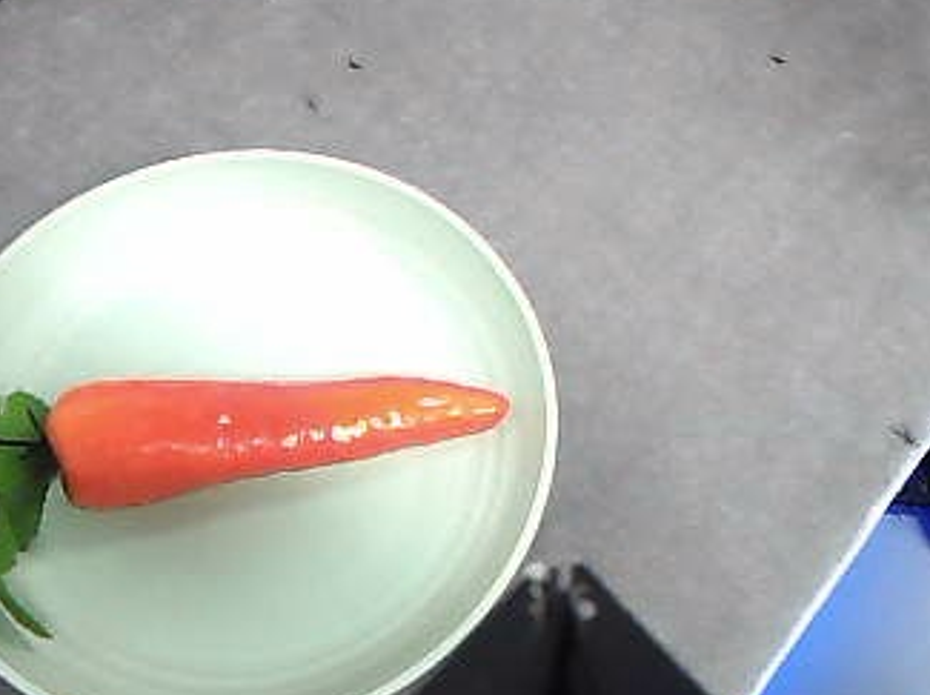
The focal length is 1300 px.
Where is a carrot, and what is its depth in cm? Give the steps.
Location: (133, 439)
Edges: (53, 445), (439, 441)
Apparent size = sqrt((439 - 53)^2 + (445 - 441)^2) = 386 px
Physical size ≈ 11.7 cm
Depth = focal length * physical size / apparent size = 1300 * 11.7 / 386 = 39.4 cm
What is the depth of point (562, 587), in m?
0.125
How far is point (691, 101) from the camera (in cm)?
50.5
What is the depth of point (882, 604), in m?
1.204
